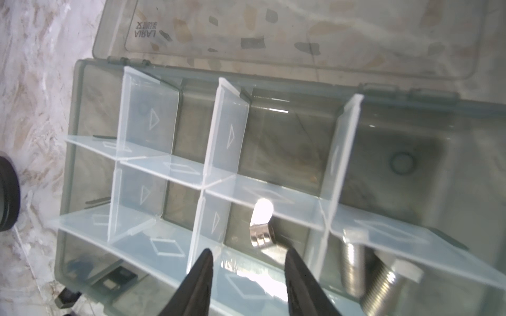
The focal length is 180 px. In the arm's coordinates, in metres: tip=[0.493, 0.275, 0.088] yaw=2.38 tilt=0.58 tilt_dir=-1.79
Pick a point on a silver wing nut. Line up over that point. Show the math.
Silver wing nut: pixel (261, 229)
Spot straight below the gripper: (269, 226)
Error right in the picture ~ -0.006 m
Error up in the picture ~ -0.002 m
Picture right, in the arm's axes = (cos(yaw), sin(yaw)) = (cos(2.38), sin(2.38)) = (-0.724, 0.690)
Picture up, in the arm's axes = (-sin(yaw), cos(yaw)) = (-0.690, -0.724)
Move = error right * picture right + error up * picture up = -0.006 * (-0.724, 0.690) + (-0.002) * (-0.690, -0.724) = (0.006, -0.003) m
Goal = tip + move = (0.493, 0.275) + (0.006, -0.003) = (0.499, 0.272) m
Length of the move = sqrt(0.006**2 + (-0.003)**2) = 0.007 m
Lined up before moving (within 0.02 m)? 0.007 < 0.02, so yes
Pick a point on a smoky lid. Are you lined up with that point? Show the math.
Smoky lid: pixel (246, 32)
Spot straight below the gripper: (269, 226)
Error right in the picture ~ -0.023 m
Error up in the picture ~ 0.154 m
Picture right, in the arm's axes = (cos(yaw), sin(yaw)) = (cos(2.38), sin(2.38)) = (-0.724, 0.690)
Picture up, in the arm's axes = (-sin(yaw), cos(yaw)) = (-0.690, -0.724)
Move = error right * picture right + error up * picture up = -0.023 * (-0.724, 0.690) + 0.154 * (-0.690, -0.724) = (-0.090, -0.127) m
Goal = tip + move = (0.493, 0.275) + (-0.090, -0.127) = (0.403, 0.148) m
Length of the move = sqrt((-0.090)**2 + (-0.127)**2) = 0.156 m
Lined up (within 0.02 m)? 0.156 >= 0.02, so no
